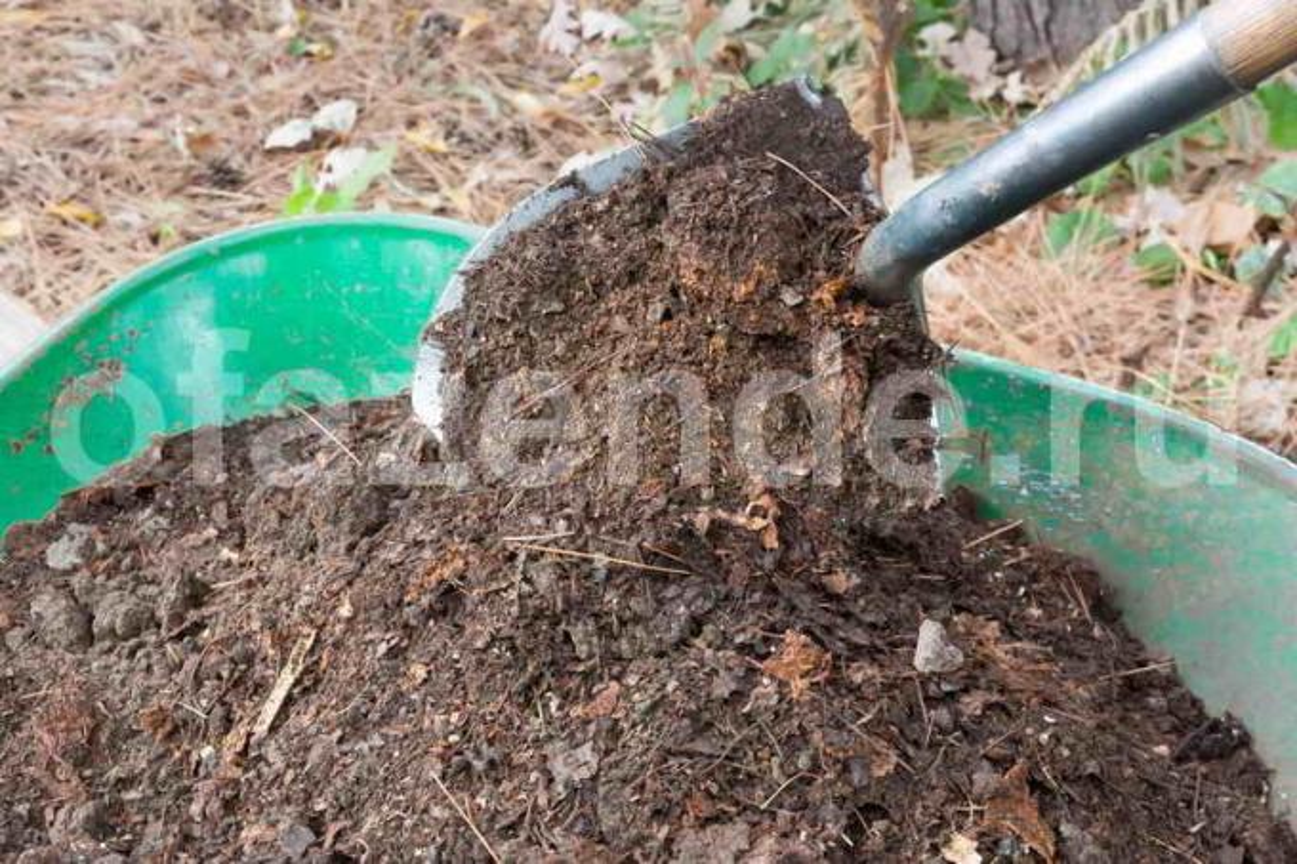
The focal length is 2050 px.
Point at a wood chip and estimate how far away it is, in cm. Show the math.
Pixel: (283, 685)
Edge pixels: (252, 742), (313, 628)
Apparent span = sqrt((313 - 252)^2 + (742 - 628)^2) = 129 px
True span ≈ 6.3 cm
Depth = focal length * true span / apparent span = 2050 * 6.3 / 129 = 100.1 cm
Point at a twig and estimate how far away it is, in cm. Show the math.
Pixel: (601, 559)
Edge pixels: (514, 544), (693, 573)
Apparent span = sqrt((693 - 514)^2 + (573 - 544)^2) = 181 px
True span ≈ 8.7 cm
Depth = focal length * true span / apparent span = 2050 * 8.7 / 181 = 98.5 cm
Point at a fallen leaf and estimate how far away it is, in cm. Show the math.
Pixel: (1215, 226)
Edge pixels: (1175, 229), (1255, 220)
Apparent span = sqrt((1255 - 1175)^2 + (229 - 220)^2) = 81 px
True span ≈ 5.9 cm
Depth = focal length * true span / apparent span = 2050 * 5.9 / 81 = 149.3 cm
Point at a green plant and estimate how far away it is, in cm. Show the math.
Pixel: (338, 193)
Edge pixels: (281, 208), (395, 157)
Apparent span = sqrt((395 - 281)^2 + (208 - 157)^2) = 125 px
True span ≈ 9.8 cm
Depth = focal length * true span / apparent span = 2050 * 9.8 / 125 = 160.7 cm
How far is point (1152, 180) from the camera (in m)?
1.57
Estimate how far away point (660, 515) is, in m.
0.99
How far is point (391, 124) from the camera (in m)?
1.73
